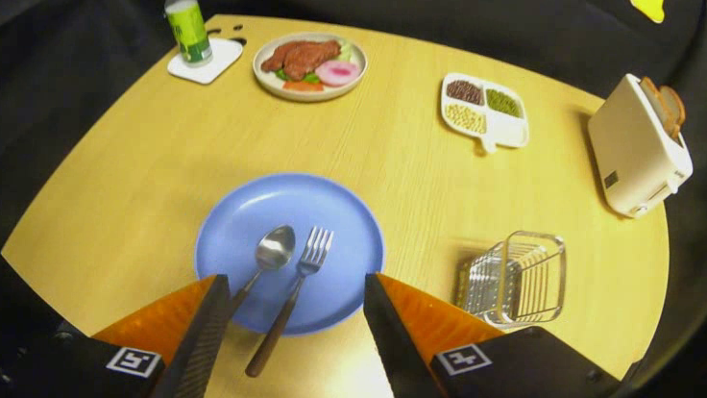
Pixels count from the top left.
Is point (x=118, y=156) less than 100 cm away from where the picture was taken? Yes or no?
Yes
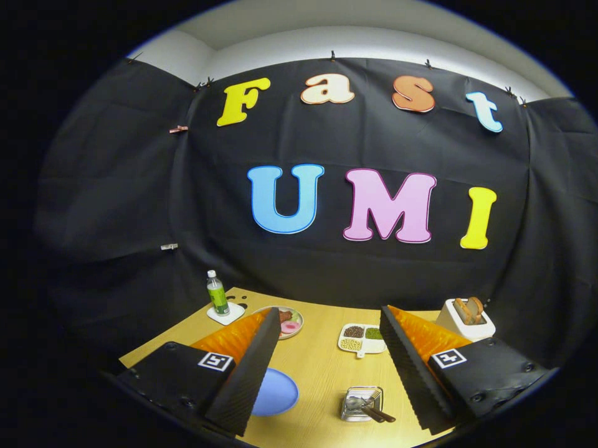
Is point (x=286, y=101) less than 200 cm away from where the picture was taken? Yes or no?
Yes
